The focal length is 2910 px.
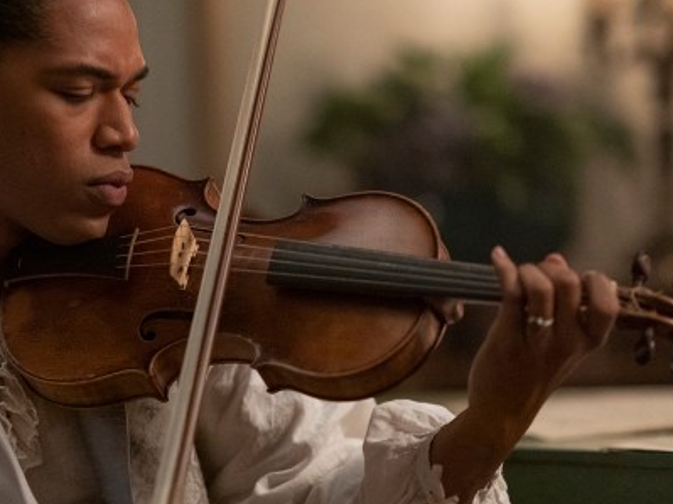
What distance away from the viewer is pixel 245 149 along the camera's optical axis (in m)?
2.15

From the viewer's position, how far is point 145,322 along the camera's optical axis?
7.50ft

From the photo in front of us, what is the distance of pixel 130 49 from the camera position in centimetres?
240

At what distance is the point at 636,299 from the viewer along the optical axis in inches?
79.7

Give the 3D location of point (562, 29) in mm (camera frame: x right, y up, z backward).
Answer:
(480, 474, -6208)

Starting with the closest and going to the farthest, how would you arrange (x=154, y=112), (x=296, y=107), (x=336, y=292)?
(x=336, y=292) < (x=154, y=112) < (x=296, y=107)

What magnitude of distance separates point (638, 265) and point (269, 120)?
3.66 meters

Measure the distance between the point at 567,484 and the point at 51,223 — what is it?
803 mm

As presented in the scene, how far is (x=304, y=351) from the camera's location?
214 centimetres

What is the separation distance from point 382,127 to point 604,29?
0.61m

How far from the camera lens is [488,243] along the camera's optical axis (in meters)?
5.65

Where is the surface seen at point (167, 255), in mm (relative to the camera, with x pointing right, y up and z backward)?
(-136, -3, -2338)

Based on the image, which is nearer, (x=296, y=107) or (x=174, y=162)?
(x=174, y=162)

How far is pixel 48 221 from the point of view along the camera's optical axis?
235cm

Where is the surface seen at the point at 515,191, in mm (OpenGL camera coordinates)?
(353, 120, -5771)

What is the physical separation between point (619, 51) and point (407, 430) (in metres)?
3.89

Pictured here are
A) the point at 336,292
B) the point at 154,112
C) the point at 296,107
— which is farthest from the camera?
the point at 296,107

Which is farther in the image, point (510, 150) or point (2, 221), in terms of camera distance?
point (510, 150)

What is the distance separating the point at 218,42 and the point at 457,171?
772mm

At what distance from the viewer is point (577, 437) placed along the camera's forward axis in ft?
10.3

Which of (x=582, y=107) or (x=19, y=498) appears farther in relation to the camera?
(x=582, y=107)

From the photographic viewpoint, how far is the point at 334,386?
2.10 m

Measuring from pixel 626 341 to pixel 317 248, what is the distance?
3.45 metres
